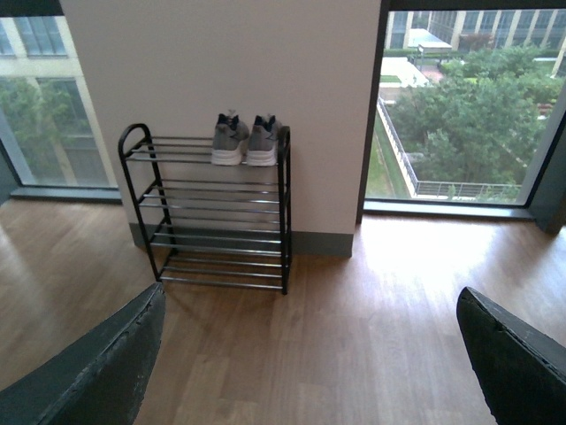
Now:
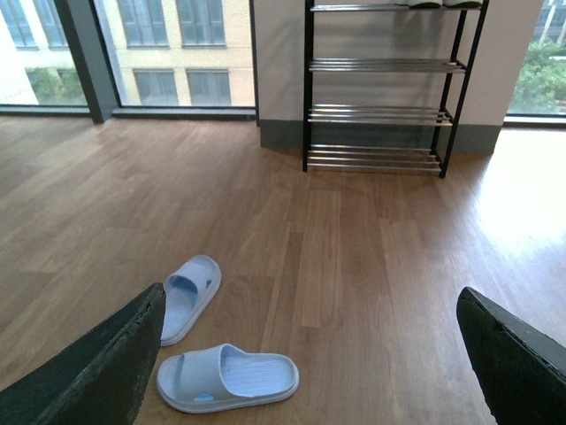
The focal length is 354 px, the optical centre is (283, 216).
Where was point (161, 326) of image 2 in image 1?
on the gripper
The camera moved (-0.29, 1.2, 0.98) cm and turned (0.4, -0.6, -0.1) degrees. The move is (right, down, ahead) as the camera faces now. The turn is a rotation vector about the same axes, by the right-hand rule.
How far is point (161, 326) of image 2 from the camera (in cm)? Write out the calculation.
Match in image 1: it moves with the camera, so can't triangulate
Depth by eye ≈ 9.7 cm
